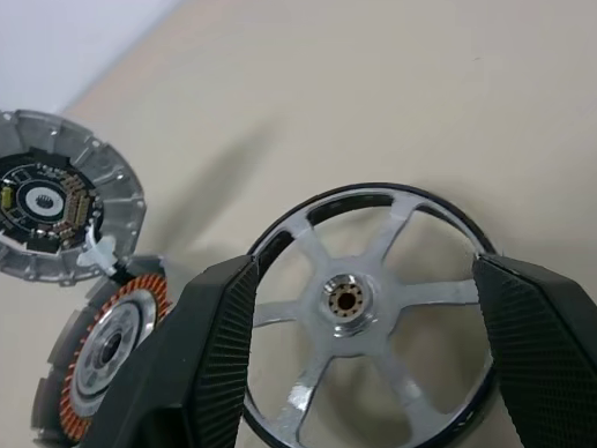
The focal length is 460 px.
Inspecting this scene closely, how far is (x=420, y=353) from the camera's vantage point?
0.127 meters

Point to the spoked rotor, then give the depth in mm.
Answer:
(370, 340), 130 mm

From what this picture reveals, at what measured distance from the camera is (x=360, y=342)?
0.130 m

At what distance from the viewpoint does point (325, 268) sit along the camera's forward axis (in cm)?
14.2

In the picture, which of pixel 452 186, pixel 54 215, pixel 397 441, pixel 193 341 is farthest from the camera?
pixel 54 215

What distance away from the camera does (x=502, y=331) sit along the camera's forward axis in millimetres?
87

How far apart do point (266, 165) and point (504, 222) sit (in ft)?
0.479

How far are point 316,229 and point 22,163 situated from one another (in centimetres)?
13.8

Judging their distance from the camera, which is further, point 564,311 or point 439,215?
point 439,215

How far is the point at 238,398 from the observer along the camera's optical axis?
0.080 meters

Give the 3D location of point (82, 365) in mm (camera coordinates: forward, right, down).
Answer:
(219, -102, 67)

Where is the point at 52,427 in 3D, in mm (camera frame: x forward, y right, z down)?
(205, -109, 90)

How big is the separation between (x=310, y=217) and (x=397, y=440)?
7.1cm

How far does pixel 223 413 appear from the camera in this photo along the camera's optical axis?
0.072m

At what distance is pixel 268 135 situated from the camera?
0.871ft

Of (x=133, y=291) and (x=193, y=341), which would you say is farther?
(x=133, y=291)

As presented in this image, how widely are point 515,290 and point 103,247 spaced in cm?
20.4

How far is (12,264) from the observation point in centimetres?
23.2
